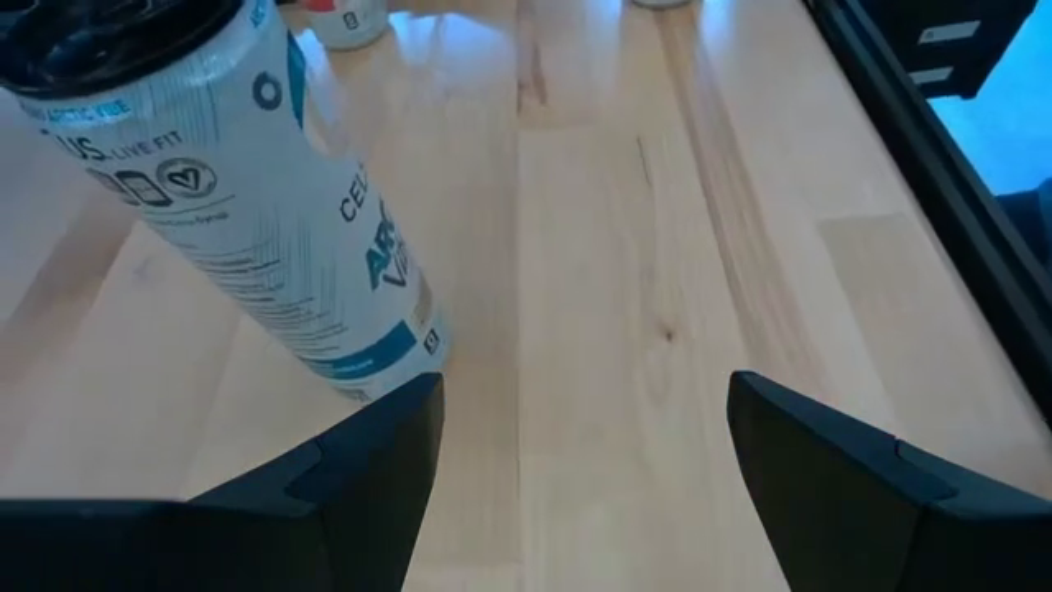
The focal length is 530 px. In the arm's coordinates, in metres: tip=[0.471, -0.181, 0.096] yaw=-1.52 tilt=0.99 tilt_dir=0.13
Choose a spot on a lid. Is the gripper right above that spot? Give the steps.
Lid: at (83, 46)
Going straight down, the gripper lands at: (594, 521)
Gap right in the picture ≈ -0.090 m
Gap up in the picture ≈ 0.052 m
Picture right, in the arm's axes = (cos(yaw), sin(yaw)) = (cos(-1.52), sin(-1.52)) = (0.051, -0.999)
Picture up, in the arm's axes = (-sin(yaw), cos(yaw)) = (0.999, 0.051)
Move = gap right × picture right + gap up × picture up = -0.090 × (0.051, -0.999) + 0.052 × (0.999, 0.051) = (0.047, 0.093) m
New position = tip + move = (0.471, -0.181) + (0.047, 0.093) = (0.518, -0.088) m
Distance to move = √(0.047² + 0.093²) = 0.104 m
Lined up (within 0.02 m)? 0.104 ≥ 0.02, so no
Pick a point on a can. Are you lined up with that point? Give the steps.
Can: at (158, 84)
Going straight down, the gripper lands at: (594, 521)
Gap right in the picture ≈ -0.078 m
Gap up in the picture ≈ 0.048 m
Picture right, in the arm's axes = (cos(yaw), sin(yaw)) = (cos(-1.52), sin(-1.52)) = (0.051, -0.999)
Picture up, in the arm's axes = (-sin(yaw), cos(yaw)) = (0.999, 0.051)
Move = gap right × picture right + gap up × picture up = -0.078 × (0.051, -0.999) + 0.048 × (0.999, 0.051) = (0.044, 0.080) m
New position = tip + move = (0.471, -0.181) + (0.044, 0.080) = (0.515, -0.101) m
Distance to move = √(0.044² + 0.080²) = 0.091 m
Lined up (within 0.02 m)? 0.091 ≥ 0.02, so no
